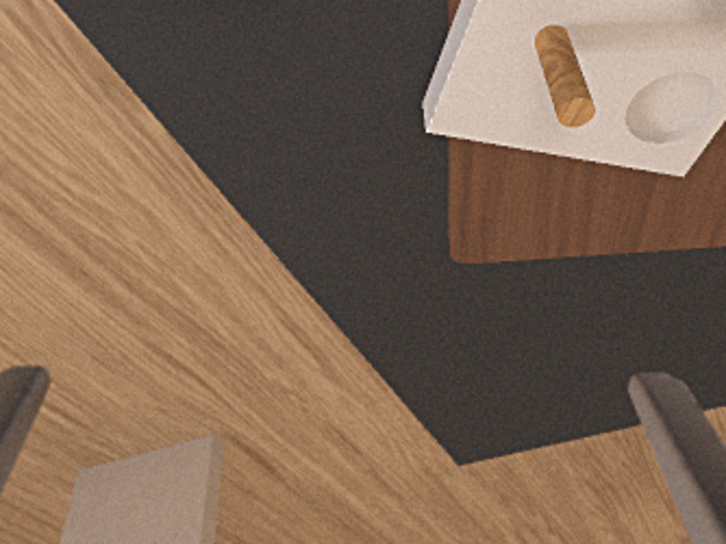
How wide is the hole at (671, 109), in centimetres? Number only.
4.4
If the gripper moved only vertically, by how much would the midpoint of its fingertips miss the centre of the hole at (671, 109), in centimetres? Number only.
22.0
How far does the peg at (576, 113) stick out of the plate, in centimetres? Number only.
5.3
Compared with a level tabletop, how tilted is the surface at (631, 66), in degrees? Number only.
0
